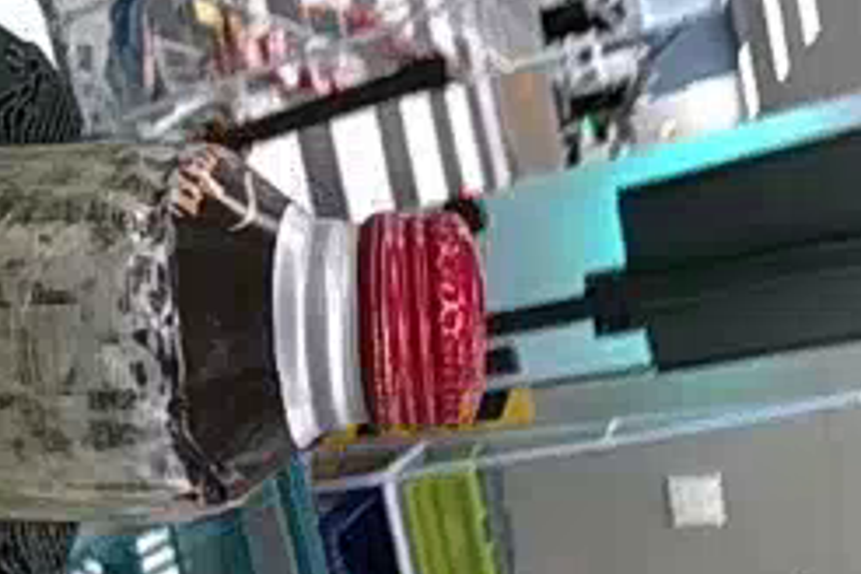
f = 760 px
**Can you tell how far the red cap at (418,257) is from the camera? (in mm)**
129 millimetres.

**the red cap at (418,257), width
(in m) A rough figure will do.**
0.02 metres.

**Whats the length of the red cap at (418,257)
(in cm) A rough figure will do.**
4 centimetres.

